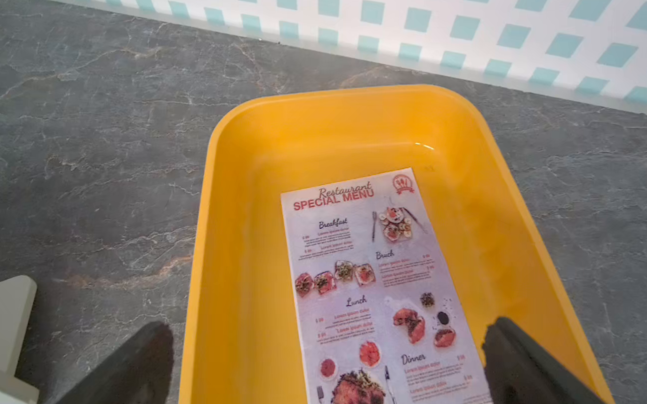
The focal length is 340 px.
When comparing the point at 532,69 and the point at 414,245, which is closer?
the point at 414,245

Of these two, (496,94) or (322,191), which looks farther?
(496,94)

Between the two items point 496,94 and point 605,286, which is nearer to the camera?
point 605,286

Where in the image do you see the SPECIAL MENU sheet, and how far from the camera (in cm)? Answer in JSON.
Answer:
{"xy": [374, 307], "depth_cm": 30.1}

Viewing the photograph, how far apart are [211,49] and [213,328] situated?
353mm

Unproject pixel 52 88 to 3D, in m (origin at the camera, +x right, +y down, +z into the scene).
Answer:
(-0.343, -0.135, 0.415)

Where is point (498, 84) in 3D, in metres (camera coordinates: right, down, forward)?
(0.232, -0.146, 0.428)

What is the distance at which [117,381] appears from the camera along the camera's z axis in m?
0.077

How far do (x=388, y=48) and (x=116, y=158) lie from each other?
1.240 ft

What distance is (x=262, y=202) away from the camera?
0.347m

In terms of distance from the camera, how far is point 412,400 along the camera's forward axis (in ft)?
0.897

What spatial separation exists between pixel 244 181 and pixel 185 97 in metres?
0.155

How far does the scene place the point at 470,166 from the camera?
323mm

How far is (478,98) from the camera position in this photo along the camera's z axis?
411 mm

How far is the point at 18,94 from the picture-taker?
41.1 centimetres

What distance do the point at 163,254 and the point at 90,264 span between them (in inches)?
2.56

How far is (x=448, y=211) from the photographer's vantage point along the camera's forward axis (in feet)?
1.122

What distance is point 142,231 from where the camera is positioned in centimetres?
33.6
